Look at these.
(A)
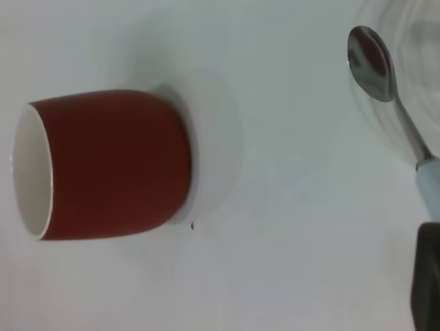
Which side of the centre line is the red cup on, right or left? left
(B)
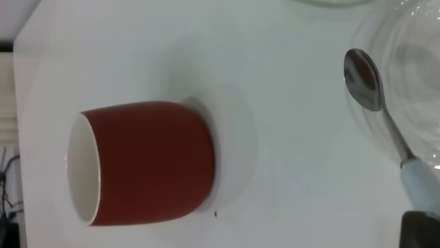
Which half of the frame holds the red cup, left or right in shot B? left
